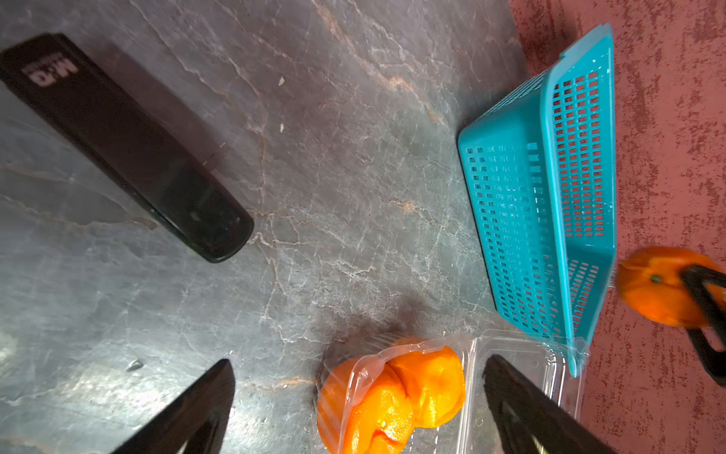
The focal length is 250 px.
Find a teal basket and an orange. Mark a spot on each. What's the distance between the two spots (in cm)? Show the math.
Teal basket: at (538, 147), depth ≈ 22.8 cm
Orange: at (429, 374), depth ≈ 21.2 cm
Offset across the image ≈ 20.8 cm
Depth offset = 22.8 − 21.2 = 1.6 cm
Distance = √(offset across the image² + depth offset²) = √(20.8² + 1.6²) = 20.9 cm
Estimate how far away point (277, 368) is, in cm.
18.8
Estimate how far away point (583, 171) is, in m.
0.406
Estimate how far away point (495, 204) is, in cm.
29.8
